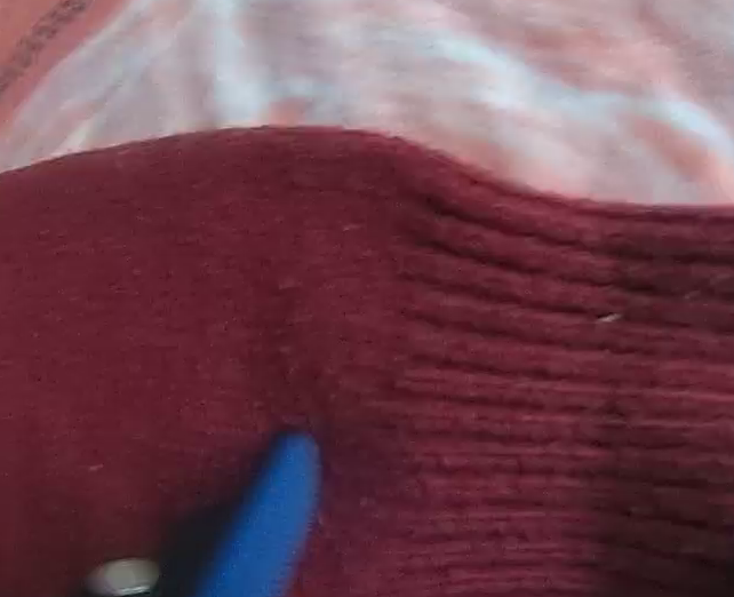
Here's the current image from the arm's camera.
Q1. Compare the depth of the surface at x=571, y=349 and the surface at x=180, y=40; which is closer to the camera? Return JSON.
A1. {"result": "surface at x=571, y=349"}

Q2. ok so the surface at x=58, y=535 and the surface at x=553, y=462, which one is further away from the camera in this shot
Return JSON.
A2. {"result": "surface at x=58, y=535"}

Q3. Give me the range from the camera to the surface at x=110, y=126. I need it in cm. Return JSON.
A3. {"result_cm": 17.1}

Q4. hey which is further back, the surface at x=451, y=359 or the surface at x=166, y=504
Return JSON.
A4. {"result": "surface at x=166, y=504"}

